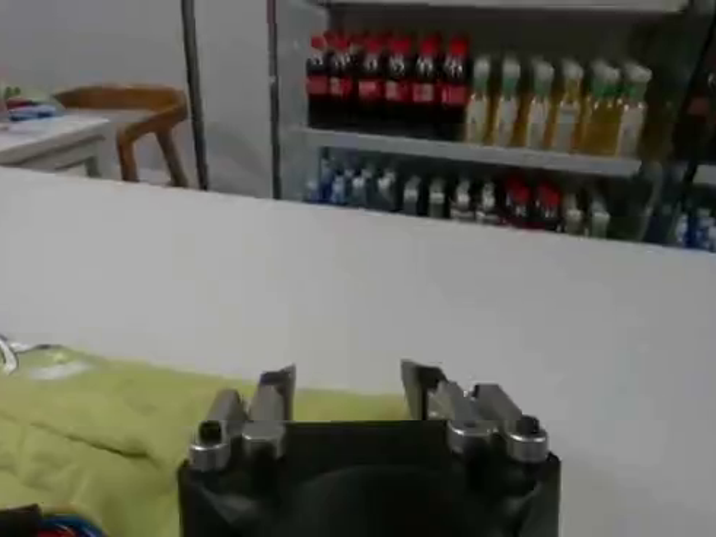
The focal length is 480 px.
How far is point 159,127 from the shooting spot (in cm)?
151.0

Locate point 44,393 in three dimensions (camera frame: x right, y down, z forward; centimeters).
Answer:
(-21.4, 8.5, 31.8)

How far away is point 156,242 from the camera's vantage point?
53.5cm

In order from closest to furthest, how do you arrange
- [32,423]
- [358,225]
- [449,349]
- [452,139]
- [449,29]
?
[32,423] → [449,349] → [358,225] → [452,139] → [449,29]

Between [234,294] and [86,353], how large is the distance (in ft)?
0.439

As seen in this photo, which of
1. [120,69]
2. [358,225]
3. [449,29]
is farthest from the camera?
[120,69]

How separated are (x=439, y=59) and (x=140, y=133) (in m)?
0.896

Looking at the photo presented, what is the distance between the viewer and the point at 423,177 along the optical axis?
153.0 centimetres

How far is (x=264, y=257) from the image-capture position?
51.7cm

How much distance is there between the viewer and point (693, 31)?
103.1 centimetres

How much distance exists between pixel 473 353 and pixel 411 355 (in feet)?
0.163

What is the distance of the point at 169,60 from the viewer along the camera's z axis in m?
1.991

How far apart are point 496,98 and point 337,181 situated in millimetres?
500

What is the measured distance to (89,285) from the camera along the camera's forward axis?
17.63 inches

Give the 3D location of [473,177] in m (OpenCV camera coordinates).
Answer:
(0.356, -0.281, 1.515)

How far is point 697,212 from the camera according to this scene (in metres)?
1.340

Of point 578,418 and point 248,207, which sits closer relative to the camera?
point 578,418

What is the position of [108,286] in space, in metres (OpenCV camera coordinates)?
(-0.236, 0.017, 0.447)

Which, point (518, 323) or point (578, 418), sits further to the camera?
point (518, 323)

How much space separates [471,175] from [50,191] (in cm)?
117.6

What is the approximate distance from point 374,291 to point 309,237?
0.459ft

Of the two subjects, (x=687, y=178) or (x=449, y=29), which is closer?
(x=687, y=178)

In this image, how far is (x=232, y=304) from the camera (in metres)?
0.431
